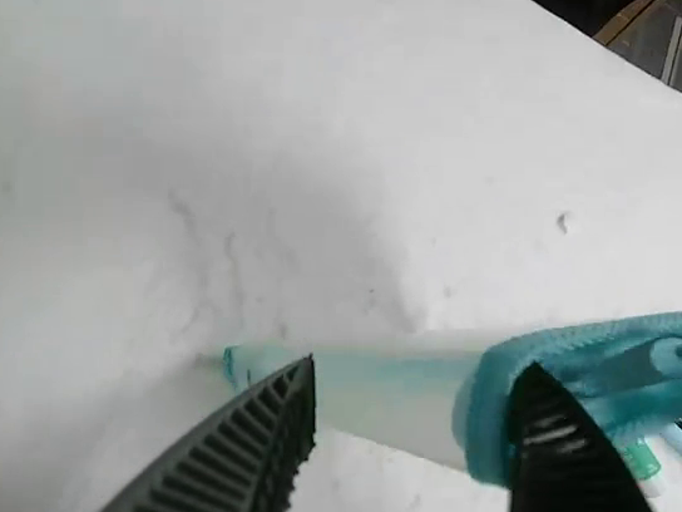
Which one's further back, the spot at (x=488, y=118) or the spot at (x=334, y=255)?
The spot at (x=488, y=118).
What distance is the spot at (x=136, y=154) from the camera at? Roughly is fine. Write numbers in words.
Thirteen inches.
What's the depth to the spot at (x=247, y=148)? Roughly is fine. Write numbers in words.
Fourteen inches.
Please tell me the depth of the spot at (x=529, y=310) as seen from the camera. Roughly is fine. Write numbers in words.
Fourteen inches.
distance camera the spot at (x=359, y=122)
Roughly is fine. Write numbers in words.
Fourteen inches.
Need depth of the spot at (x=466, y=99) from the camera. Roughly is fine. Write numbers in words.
Fifteen inches.
